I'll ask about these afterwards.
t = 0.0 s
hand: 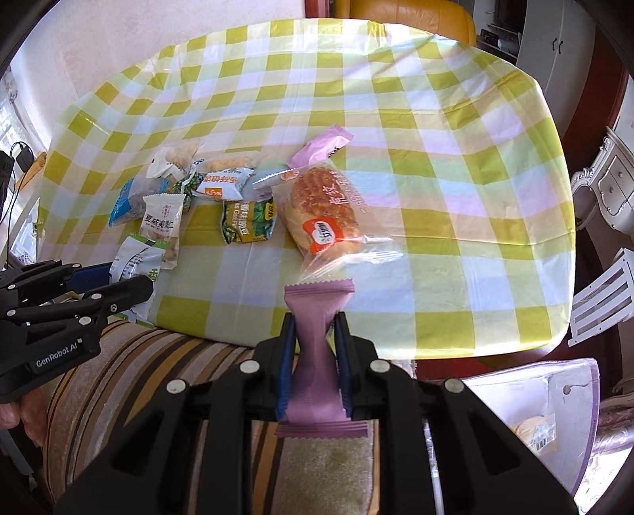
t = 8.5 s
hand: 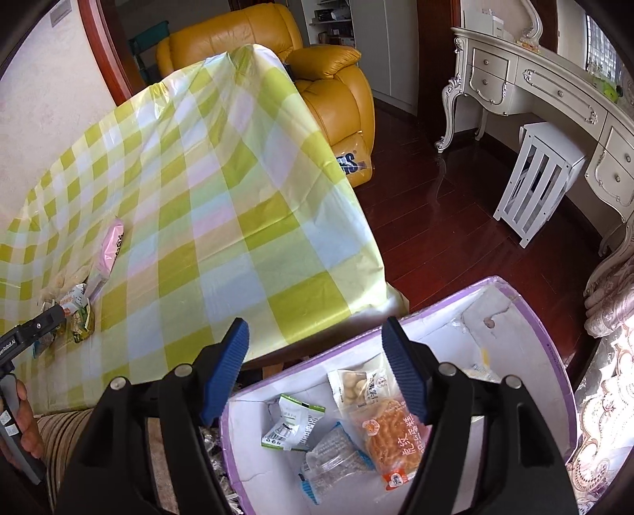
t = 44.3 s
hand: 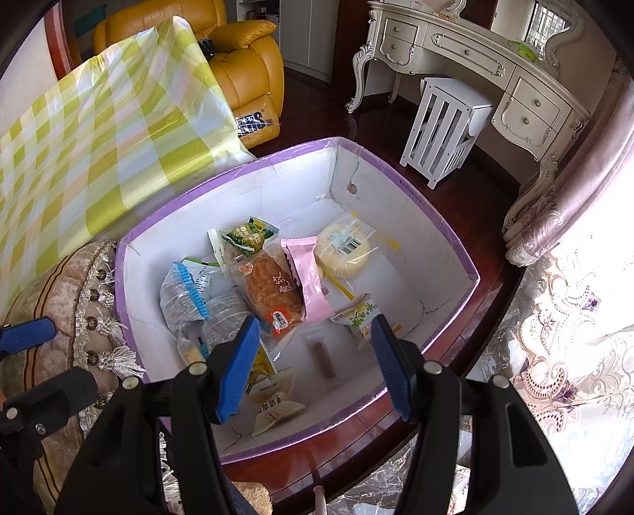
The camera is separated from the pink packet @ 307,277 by 229 mm.
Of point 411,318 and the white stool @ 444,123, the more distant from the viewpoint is the white stool @ 444,123.
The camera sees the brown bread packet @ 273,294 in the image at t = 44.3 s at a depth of 256 mm.
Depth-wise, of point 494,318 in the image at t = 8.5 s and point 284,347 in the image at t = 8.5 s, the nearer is point 284,347 in the image at t = 8.5 s.
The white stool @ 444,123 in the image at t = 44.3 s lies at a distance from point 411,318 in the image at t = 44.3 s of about 902 mm.
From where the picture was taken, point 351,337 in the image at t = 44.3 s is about 276 mm away.
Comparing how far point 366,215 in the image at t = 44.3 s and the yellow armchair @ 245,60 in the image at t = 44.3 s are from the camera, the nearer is point 366,215 in the image at t = 44.3 s.
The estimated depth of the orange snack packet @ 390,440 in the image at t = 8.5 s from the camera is 190 mm.
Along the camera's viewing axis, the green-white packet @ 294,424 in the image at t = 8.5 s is 222 mm out.
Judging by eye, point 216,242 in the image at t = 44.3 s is 296 mm from the camera.
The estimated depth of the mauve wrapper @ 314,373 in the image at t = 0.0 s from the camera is 93 mm.
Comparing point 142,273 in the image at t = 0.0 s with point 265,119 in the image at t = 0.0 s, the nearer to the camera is point 142,273 in the image at t = 0.0 s.
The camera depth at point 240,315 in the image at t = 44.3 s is 255 mm.
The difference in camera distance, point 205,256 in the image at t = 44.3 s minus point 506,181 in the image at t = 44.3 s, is -818 mm.
